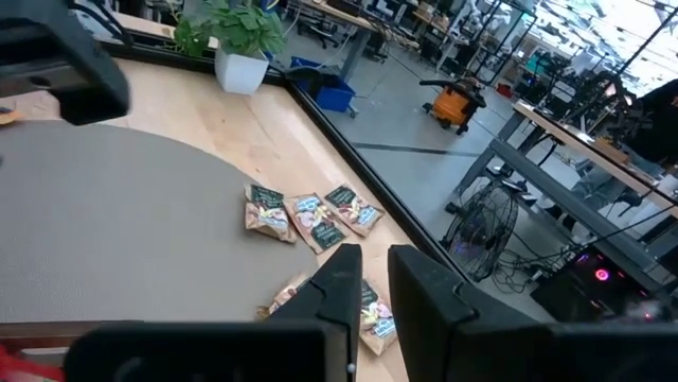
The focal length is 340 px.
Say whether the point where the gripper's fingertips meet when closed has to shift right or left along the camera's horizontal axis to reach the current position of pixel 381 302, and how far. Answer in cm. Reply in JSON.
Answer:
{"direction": "right", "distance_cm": 3.2}

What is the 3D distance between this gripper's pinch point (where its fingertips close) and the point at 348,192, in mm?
361

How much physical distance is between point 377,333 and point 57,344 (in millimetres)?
237

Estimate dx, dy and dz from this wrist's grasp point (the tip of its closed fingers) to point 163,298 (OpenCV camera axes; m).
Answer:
(-0.147, 0.063, 0.154)

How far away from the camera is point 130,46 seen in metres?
0.495

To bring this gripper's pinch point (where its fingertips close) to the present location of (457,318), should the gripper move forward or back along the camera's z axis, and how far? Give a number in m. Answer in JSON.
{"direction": "back", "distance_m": 0.049}

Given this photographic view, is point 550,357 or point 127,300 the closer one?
point 550,357

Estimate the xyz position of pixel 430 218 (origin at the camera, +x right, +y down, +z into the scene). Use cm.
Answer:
(59.7, 16.6, 227.8)

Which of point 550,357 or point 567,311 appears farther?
point 567,311

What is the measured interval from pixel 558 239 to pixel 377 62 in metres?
3.493

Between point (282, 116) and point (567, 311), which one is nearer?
point (282, 116)

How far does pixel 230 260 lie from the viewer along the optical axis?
12.44 inches

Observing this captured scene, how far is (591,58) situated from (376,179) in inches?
184.73

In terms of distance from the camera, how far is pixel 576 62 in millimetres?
3992

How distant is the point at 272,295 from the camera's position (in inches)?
12.13

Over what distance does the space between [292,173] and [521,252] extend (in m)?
2.406

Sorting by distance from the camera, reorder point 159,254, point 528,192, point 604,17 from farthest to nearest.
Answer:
point 604,17 > point 528,192 > point 159,254

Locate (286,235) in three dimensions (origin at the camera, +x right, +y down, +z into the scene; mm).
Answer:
(-57, 44, 363)

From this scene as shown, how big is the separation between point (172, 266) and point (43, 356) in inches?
3.79

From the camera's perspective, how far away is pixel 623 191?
2.441 metres

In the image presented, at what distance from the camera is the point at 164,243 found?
0.300 meters

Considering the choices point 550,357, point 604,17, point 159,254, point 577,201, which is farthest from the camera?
point 604,17

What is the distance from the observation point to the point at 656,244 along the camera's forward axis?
1997 mm

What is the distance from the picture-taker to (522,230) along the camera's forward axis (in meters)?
2.671

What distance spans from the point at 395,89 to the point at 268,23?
405.9 cm

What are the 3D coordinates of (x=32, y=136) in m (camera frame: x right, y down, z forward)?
(-0.293, -0.054, 0.323)

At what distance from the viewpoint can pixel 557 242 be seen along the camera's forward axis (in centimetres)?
270.2
